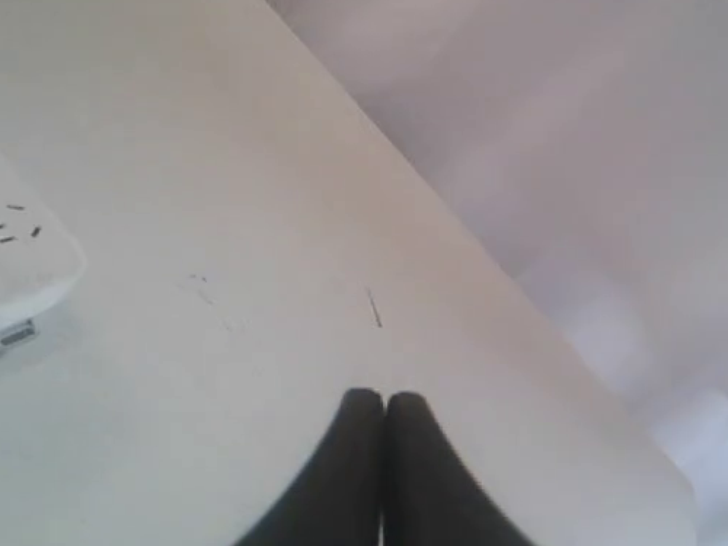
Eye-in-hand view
Work out how far the surface at (171, 160) is from the camera's viewpoint. [m] Leave out the unit.
Answer: 0.452
Camera-to-surface at (204, 281) range? [m] Leave out the unit.
Answer: 0.400
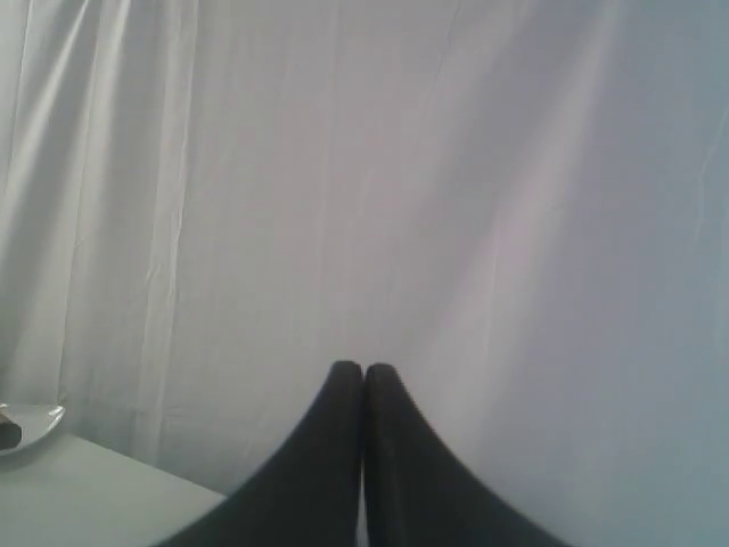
Work out how far the surface at (278, 396) is from the camera's viewpoint. [m] Leave out the unit.
Answer: 0.767
Camera-to-surface at (158, 367) range? [m] Leave out the unit.
Answer: 0.843
